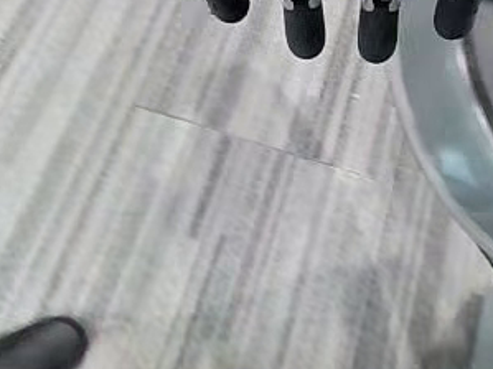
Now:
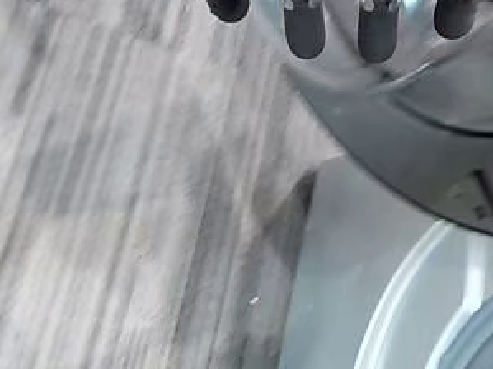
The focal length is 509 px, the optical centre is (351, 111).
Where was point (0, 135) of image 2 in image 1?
[178, 258]
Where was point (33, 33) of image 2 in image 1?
[212, 159]
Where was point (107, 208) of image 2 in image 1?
[266, 333]
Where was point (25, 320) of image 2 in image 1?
out of view
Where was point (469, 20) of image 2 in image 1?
on the gripper
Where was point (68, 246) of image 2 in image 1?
out of view
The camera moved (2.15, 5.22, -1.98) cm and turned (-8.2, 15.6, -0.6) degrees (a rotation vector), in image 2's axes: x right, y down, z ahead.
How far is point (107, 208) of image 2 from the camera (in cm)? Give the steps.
Same point in image 1: (266, 333)
Lens distortion: small
Corrected for the turn = (266, 333) rotated by (8.2, -15.6, 0.6) degrees = (119, 264)
Parallax in y = 264 - 208 = 56 px
Pixels from centre = 264 - 111 = 153 px
Depth = (focal length * move down - pixels from centre * move ahead) / parallax = (509 * 5.22 - 153 * (-1.98)) / 56 = (2656.98 - (-302.94)) / 56 = 2959.92 / 56 = 52.9 cm
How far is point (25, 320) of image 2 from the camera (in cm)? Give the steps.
Same point in image 1: out of view, so can't triangulate
Estimated depth ~ 48.0 cm
